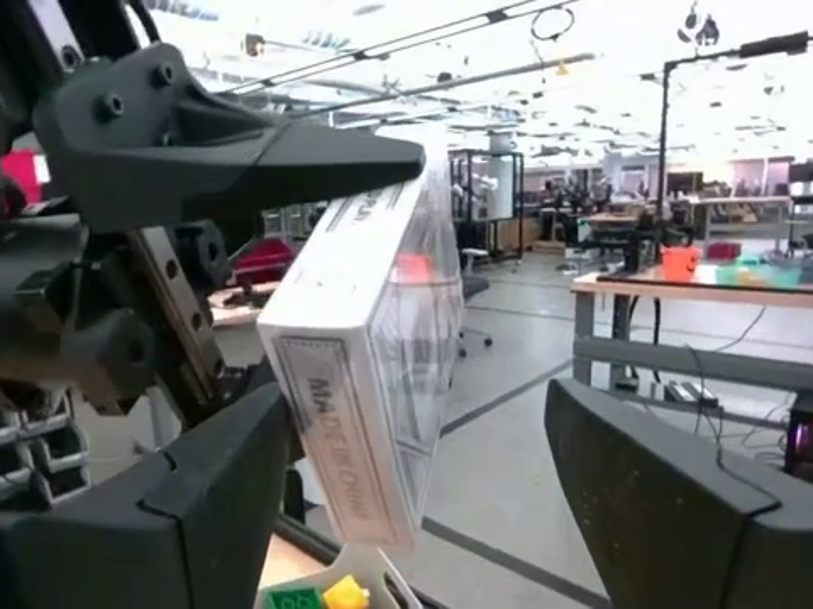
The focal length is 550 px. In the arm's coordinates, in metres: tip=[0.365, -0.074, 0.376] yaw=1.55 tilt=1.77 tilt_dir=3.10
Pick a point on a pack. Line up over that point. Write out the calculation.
Pack: at (370, 373)
Going straight down, the gripper lands at: (415, 400)
Gap right in the image ≈ -0.008 m
Gap up in the image ≈ -0.010 m (as if seen from straight overhead; perspective puts the point's pixel above the landing spot)
Image right, in the arm's axes = (cos(yaw), sin(yaw)) = (cos(1.55), sin(1.55)) = (0.021, 1.000)
Image up, in the arm's axes = (-sin(yaw), cos(yaw)) = (-1.000, 0.021)
Move = gap right × image right + gap up × image up = -0.008 × (0.021, 1.000) + (-0.010) × (-1.000, 0.021) = (0.010, -0.008) m
New position = tip + move = (0.365, -0.074) + (0.010, -0.008) = (0.375, -0.082) m
Distance to move = √(0.010² + (-0.008)²) = 0.013 m
Already lined up (within 0.02 m)? 0.013 < 0.02, so yes
